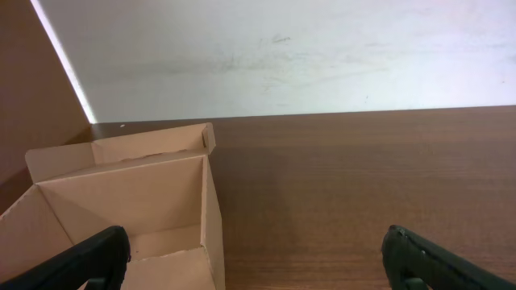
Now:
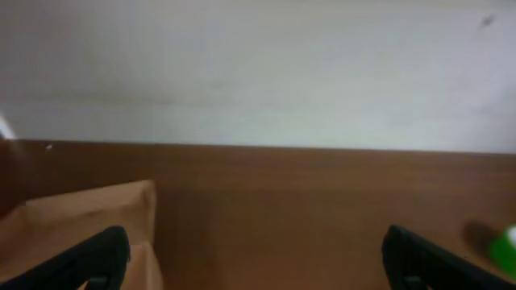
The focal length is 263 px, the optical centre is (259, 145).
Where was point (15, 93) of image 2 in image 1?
[98, 75]
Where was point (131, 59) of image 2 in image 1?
[192, 23]
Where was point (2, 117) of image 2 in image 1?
[87, 102]
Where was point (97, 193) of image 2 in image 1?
[156, 134]
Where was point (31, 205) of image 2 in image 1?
[96, 144]
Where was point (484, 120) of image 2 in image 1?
out of view
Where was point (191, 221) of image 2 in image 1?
[252, 167]
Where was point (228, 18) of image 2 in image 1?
out of view
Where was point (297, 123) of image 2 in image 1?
[365, 77]
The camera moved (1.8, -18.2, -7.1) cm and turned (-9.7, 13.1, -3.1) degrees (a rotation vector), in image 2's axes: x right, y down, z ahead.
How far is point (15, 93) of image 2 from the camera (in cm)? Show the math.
In image 1: (98, 75)
Lens distortion: small
Corrected for the turn = (98, 75) rotated by (9.7, -13.1, 3.1) degrees = (-11, -9)
Shift in y = -9 - 93 = -102 px
Pixels from centre = -9 - 145 = -154 px
Depth = (focal length · move down - pixels from centre · move ahead) / shift = (263 · (-18.2) - (-154) · (-7.1)) / (-102) = (-4786.6 - 1093.4) / (-102) = -5880 / (-102) = 57.6 cm
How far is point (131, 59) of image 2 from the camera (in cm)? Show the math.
In image 1: (192, 23)
Lens distortion: small
Corrected for the turn = (192, 23) rotated by (9.7, -13.1, 3.1) degrees = (121, -58)
Shift in y = -58 - 59 = -117 px
Pixels from centre = -58 - 145 = -203 px
Depth = (focal length · move down - pixels from centre · move ahead) / shift = (263 · (-18.2) - (-203) · (-7.1)) / (-117) = (-4786.6 - 1441.3) / (-117) = -6227.9 / (-117) = 53.2 cm
